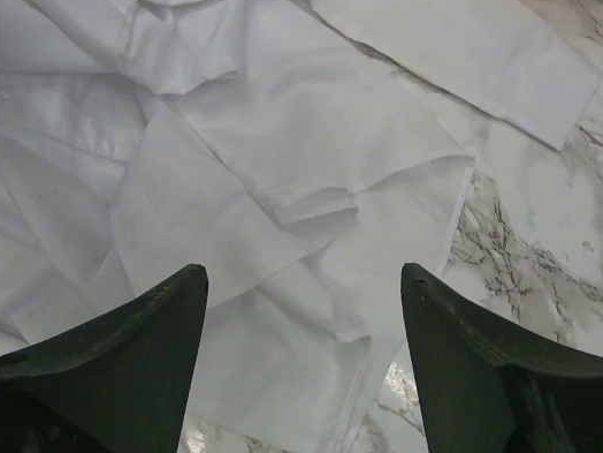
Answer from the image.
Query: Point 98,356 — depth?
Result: 8.0 centimeters
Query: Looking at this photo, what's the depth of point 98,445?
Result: 8.0 centimeters
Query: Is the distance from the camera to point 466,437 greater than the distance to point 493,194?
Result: No
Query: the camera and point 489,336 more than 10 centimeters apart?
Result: No
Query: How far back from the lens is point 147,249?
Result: 28.4 centimeters
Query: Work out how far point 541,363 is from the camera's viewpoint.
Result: 6.7 centimeters
